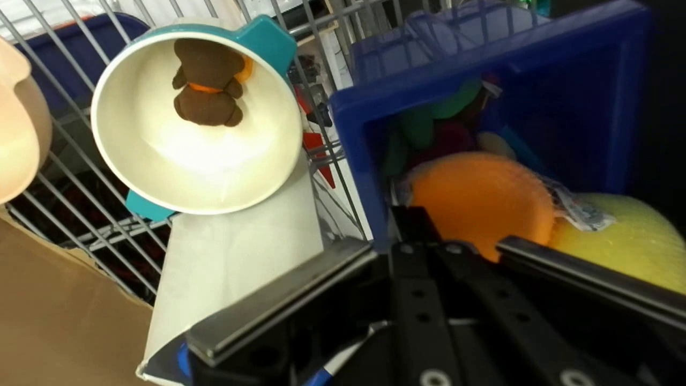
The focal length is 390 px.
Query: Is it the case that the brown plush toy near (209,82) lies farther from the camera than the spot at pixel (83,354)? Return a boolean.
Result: false
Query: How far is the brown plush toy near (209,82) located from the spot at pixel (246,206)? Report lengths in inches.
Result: They're about 3.4in apart.
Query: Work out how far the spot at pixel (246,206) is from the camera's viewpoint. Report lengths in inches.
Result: Depth: 10.9in.
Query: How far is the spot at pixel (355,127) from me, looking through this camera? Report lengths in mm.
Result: 170mm or so.
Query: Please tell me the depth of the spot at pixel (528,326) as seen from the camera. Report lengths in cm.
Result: Depth: 8.2cm.
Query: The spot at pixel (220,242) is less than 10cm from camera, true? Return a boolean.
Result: false
